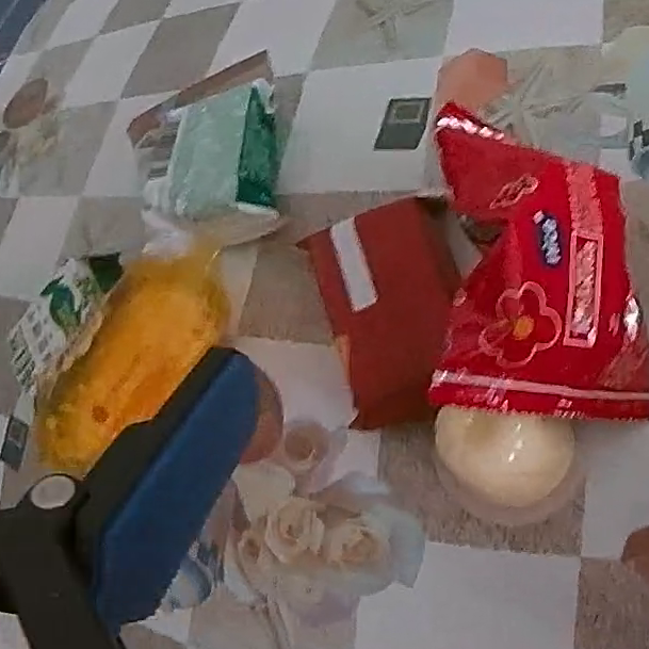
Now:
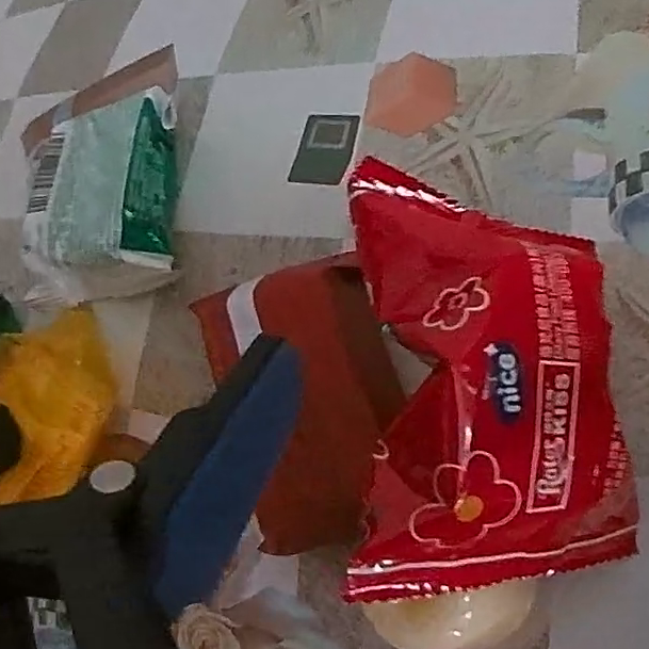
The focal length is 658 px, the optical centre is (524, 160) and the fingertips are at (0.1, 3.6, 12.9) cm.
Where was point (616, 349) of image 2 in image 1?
[633, 249]
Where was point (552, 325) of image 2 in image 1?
[582, 207]
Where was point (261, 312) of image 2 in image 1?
[361, 234]
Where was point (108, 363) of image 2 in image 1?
[219, 295]
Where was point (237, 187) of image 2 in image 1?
[330, 156]
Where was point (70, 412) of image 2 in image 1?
[187, 332]
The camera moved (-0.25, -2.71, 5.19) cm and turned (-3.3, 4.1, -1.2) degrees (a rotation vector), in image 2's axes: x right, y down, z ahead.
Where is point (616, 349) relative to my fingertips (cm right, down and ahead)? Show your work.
In image 1: (633, 249)
Lens distortion: small
Without the rotation = (633, 249) rotated by (3.3, -4.1, 1.2) degrees = (583, 212)
Shift in y = 212 - 349 = -137 px
Pixels from centre = 212 - 160 = 52 px
Depth = (focal length * move down - pixels from centre * move ahead) / shift = (658 * (-2.71) - 52 * 5.19) / (-137) = (-1783.18 - 269.88) / (-137) = -2053.06 / (-137) = 15.0 cm
Right of the camera = (x - centre x) * depth / focal length = (616 - 524) * 15.0 / 658 = 2.1 cm
Down from the camera = (y - centre y) * depth / focal length = (349 - 160) * 15.0 / 658 = 4.3 cm
Offset = (right, down, depth) - fingertips = (2.1, 4.3, 15.0) - (0.1, 3.6, 12.9) = (2.0, 0.7, 2.1) cm
If I closed now, would that point be between the fingertips? no
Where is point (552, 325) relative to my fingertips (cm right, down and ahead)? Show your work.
In image 1: (582, 207)
Lens distortion: small
Without the rotation = (582, 207) rotated by (3.3, -4.1, 1.2) degrees = (534, 170)
Shift in y = 170 - 325 = -155 px
Pixels from centre = 170 - 160 = 10 px
Depth = (focal length * move down - pixels from centre * move ahead) / shift = (658 * (-2.71) - 10 * 5.19) / (-155) = (-1783.18 - 51.9) / (-155) = -1835.08 / (-155) = 11.8 cm
Right of the camera = (x - centre x) * depth / focal length = (552 - 524) * 11.8 / 658 = 0.5 cm
Down from the camera = (y - centre y) * depth / focal length = (325 - 160) * 11.8 / 658 = 3.0 cm
Offset = (right, down, depth) - fingertips = (0.5, 3.0, 11.8) - (0.1, 3.6, 12.9) = (0.4, -0.6, -1.1) cm
If I closed now, would that point be between the fingertips? yes
